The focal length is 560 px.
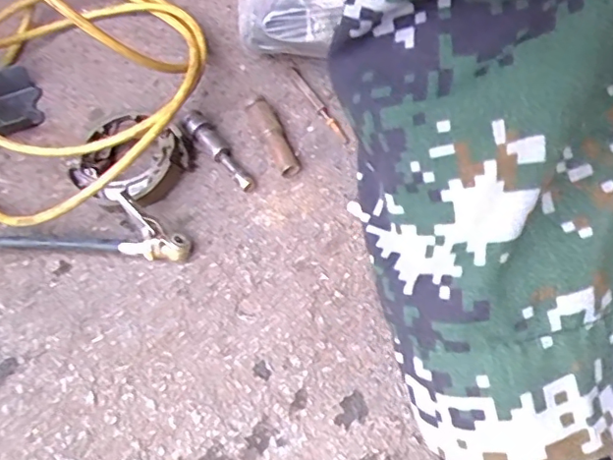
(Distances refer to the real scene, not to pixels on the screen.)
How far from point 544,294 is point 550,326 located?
0.48 inches

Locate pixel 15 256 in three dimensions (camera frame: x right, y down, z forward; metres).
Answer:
(-0.245, 0.022, 0.468)

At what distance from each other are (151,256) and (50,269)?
0.091 metres

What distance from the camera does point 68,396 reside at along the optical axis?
1.368ft

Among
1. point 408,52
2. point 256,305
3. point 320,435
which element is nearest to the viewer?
point 408,52

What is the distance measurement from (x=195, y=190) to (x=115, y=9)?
0.765ft

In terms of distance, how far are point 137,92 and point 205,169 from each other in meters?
0.117

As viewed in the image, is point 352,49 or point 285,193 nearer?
point 352,49

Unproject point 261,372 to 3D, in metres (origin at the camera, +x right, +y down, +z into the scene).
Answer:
(-0.033, 0.105, 0.409)

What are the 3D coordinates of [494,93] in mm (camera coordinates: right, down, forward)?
(62, -45, 183)

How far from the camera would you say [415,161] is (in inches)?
7.87

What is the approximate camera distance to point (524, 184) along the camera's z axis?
177 millimetres

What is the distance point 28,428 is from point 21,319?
8.7cm

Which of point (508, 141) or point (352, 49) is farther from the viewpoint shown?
point (352, 49)

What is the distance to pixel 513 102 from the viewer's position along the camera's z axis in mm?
180

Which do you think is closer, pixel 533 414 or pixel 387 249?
pixel 533 414

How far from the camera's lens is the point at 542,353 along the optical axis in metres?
0.193

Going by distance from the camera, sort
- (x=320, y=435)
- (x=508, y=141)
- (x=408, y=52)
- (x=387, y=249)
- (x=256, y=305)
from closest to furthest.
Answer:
(x=508, y=141) → (x=408, y=52) → (x=387, y=249) → (x=320, y=435) → (x=256, y=305)

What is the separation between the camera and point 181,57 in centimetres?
54.8

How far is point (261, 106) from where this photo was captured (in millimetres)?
482

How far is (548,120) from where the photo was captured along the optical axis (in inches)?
6.85

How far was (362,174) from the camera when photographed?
0.247m

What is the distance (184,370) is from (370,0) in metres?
0.310
